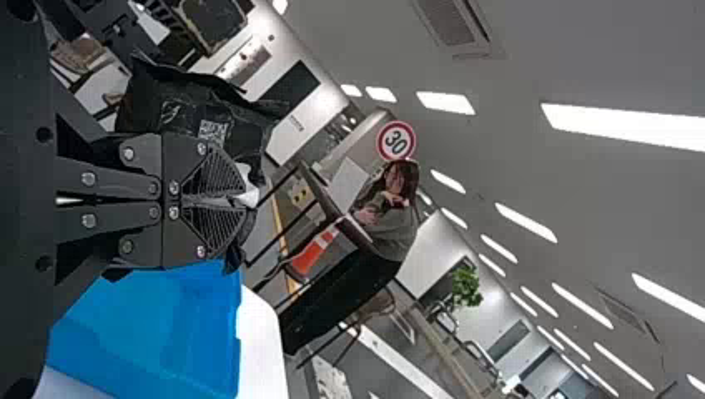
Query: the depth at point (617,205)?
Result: 3219 mm
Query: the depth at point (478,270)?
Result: 7171 mm
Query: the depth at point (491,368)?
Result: 6712 mm
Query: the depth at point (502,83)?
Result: 3237 mm
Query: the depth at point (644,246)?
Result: 3339 mm
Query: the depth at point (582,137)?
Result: 2956 mm
